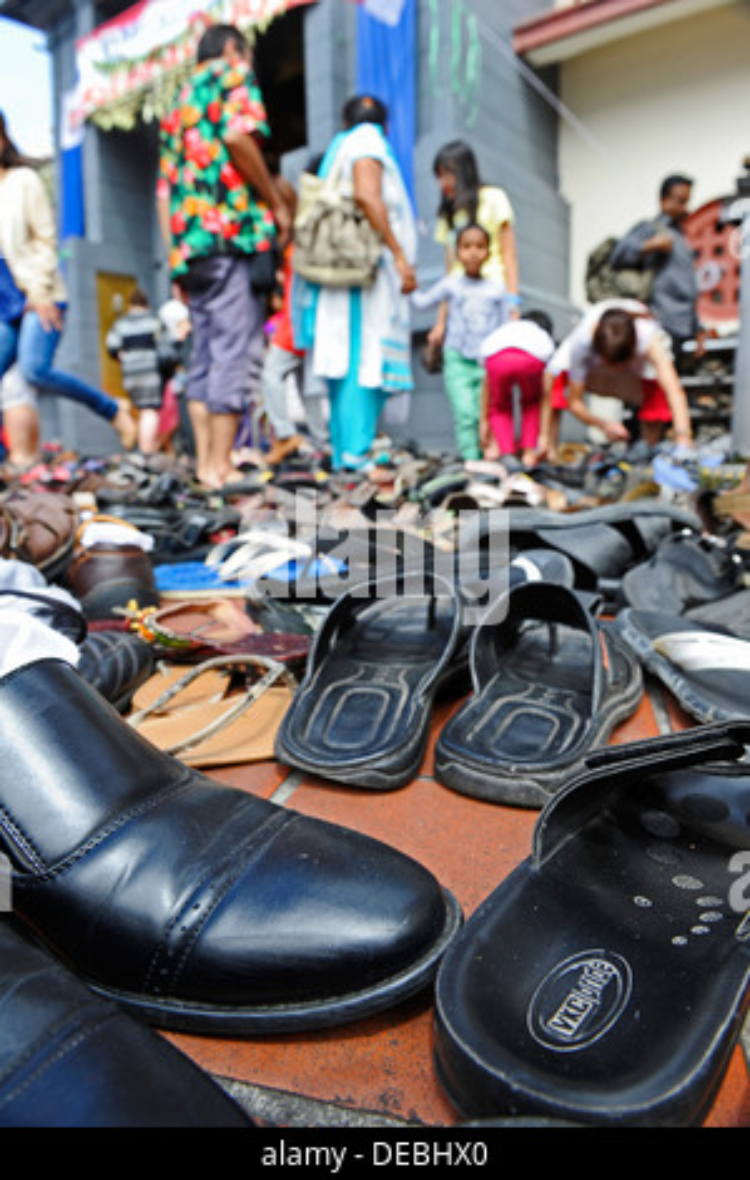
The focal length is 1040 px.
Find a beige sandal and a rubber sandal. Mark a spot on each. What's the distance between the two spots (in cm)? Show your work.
Beige sandal: at (219, 716), depth: about 75.1 cm
Rubber sandal: at (590, 538), depth: about 109.5 cm
Gap across the image: about 37.0 cm
Depth gap = 109.5 - 75.1 = 34.4 cm
Straight-line distance = sqrt(gap across the image^2 + depth gap^2) = sqrt(37.0^2 + 34.4^2) = 50.5 cm
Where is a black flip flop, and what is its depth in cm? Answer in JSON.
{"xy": [535, 696], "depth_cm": 72.7}
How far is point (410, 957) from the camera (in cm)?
50.1
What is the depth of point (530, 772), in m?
0.650
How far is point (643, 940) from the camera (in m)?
0.509
